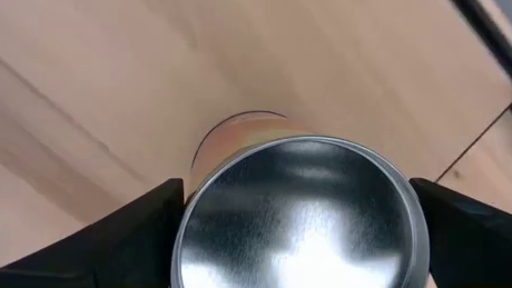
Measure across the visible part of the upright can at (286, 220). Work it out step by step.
Real size ≈ 6.3 cm
Edges: (181, 220), (424, 220)
Apparent size = 424 - 181 = 243 px
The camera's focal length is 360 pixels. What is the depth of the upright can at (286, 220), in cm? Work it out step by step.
Depth = focal length * real size / apparent size = 360 * 6.3 / 243 = 9.3 cm
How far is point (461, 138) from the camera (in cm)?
23.8
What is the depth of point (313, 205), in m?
0.091
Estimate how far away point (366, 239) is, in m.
0.092
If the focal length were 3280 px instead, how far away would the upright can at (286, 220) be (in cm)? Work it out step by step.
Depth = focal length * real size / apparent size = 3280 * 6.3 / 243 = 85.0 cm
